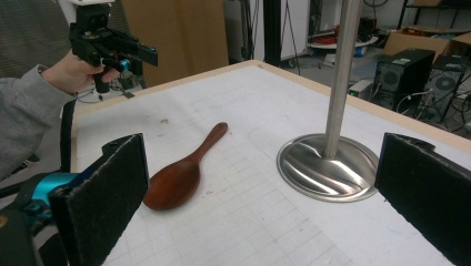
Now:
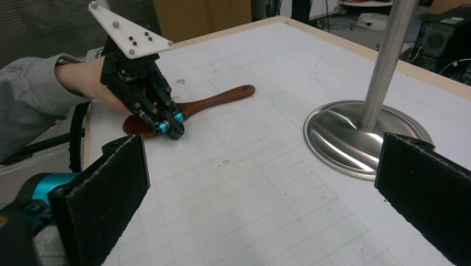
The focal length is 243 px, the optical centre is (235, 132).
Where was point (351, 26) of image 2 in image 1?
[319, 65]
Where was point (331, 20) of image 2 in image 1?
[301, 60]
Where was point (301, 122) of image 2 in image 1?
[274, 154]
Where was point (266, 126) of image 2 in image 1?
[243, 159]
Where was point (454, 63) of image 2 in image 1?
[408, 97]
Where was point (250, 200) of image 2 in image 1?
[232, 226]
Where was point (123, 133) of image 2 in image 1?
hidden
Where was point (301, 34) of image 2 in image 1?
[272, 76]
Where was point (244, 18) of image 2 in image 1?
[222, 60]
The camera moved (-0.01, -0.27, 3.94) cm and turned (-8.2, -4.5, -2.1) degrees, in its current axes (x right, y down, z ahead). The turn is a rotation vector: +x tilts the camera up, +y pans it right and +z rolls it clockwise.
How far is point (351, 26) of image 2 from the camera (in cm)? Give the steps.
Same point in image 1: (319, 65)
Lens distortion: small
With the camera's turn undone = (319, 65) rotated by (8.2, 4.5, 2.1) degrees = (349, 27)
Disparity in x = 349 - 351 = -2 px, too small to triangulate
Depth ≈ 245.8 cm
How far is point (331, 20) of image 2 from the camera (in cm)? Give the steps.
Same point in image 1: (301, 60)
Lens distortion: small
With the camera's turn undone = (301, 60) rotated by (8.2, 4.5, 2.1) degrees = (330, 21)
Disparity in x = 330 - 331 = -1 px, too small to triangulate
Depth ≈ 264.0 cm
